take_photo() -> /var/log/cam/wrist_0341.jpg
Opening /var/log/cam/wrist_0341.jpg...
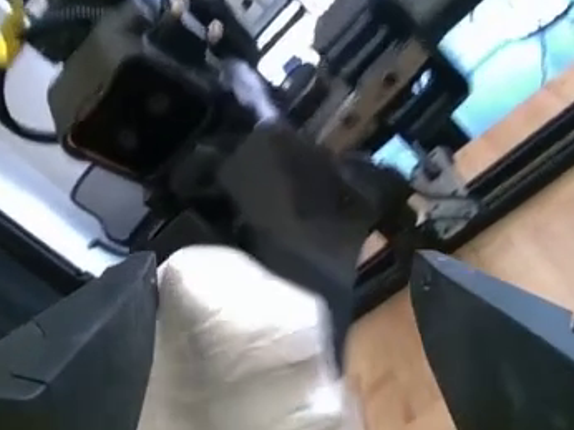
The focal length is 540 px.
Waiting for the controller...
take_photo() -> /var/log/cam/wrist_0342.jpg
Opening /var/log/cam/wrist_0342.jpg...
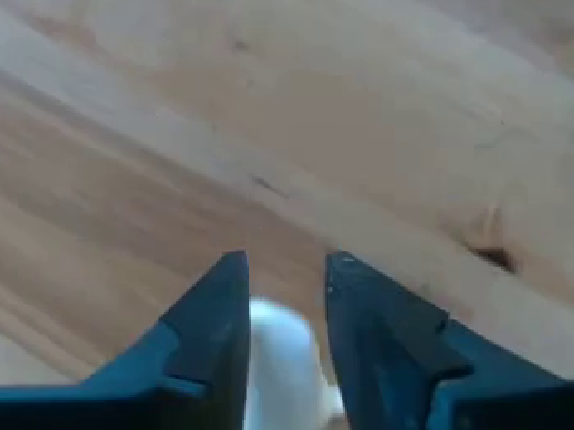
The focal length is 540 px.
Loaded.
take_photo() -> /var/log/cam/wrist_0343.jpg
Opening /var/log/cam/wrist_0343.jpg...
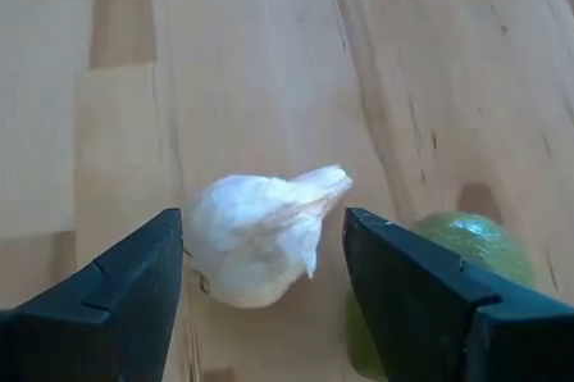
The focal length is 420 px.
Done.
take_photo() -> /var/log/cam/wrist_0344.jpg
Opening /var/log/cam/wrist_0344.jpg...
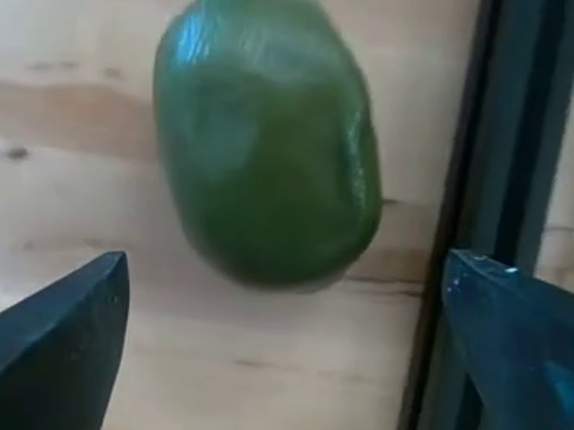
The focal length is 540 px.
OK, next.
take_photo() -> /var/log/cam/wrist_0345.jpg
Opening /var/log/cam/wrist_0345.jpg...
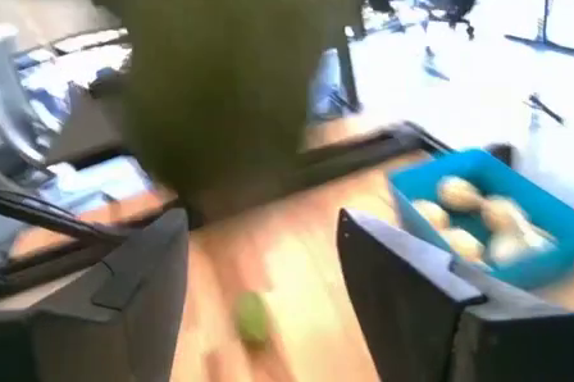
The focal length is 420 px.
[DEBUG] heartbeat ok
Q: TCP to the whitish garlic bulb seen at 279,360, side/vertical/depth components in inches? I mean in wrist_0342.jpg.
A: left by 0.1, down by 1.2 and forward by 0.4
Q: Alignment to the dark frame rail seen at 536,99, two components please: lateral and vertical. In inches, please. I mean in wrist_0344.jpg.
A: right by 2.6 and up by 1.1
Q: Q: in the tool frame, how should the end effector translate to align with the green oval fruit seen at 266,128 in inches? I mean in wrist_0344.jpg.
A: left by 0.3 and up by 1.1
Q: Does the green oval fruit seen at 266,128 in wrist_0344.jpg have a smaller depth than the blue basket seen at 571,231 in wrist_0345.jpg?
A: yes
